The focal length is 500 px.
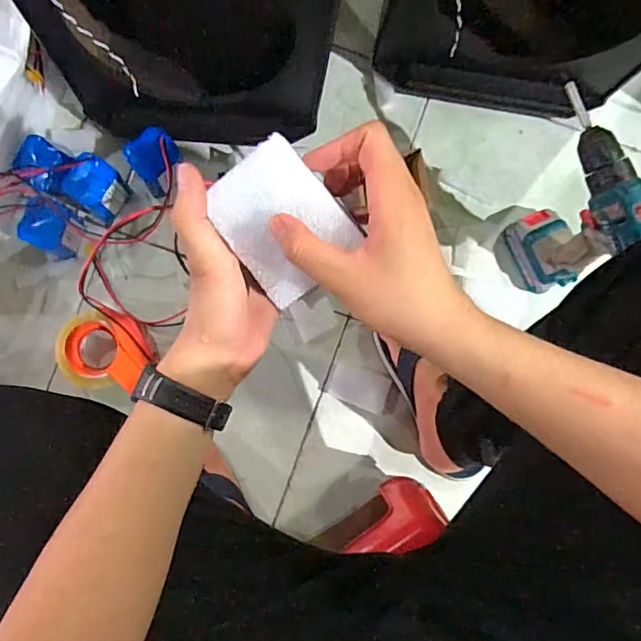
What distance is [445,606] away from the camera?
0.392m

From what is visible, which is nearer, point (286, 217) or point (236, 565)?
point (286, 217)

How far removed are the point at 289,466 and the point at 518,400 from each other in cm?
52.5

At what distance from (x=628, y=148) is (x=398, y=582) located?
76.4 centimetres

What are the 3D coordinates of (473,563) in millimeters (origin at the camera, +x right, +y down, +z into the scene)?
(122, 200, 412)

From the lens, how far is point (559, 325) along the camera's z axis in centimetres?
44.3

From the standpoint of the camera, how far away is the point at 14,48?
0.639 m

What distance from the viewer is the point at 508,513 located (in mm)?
442

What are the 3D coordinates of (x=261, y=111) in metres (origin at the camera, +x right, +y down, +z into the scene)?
(-0.091, -0.299, 0.731)

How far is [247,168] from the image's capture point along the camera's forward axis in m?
0.312

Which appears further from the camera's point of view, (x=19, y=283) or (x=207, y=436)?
(x=19, y=283)

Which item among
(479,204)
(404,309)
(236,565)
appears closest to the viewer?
(404,309)

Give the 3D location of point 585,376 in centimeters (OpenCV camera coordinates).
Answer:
(13.6, 3.1, 27.8)

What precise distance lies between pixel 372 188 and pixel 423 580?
31.3cm

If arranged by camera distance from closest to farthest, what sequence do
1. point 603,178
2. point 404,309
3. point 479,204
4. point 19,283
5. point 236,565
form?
1. point 404,309
2. point 236,565
3. point 603,178
4. point 19,283
5. point 479,204

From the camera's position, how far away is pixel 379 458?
0.770 meters

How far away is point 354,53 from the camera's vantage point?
2.687ft

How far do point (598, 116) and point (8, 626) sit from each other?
94.4 centimetres

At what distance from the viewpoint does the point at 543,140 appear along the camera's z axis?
846 millimetres

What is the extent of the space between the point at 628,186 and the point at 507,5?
326mm

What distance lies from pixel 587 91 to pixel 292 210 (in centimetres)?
67.7

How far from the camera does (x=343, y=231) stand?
0.307 metres
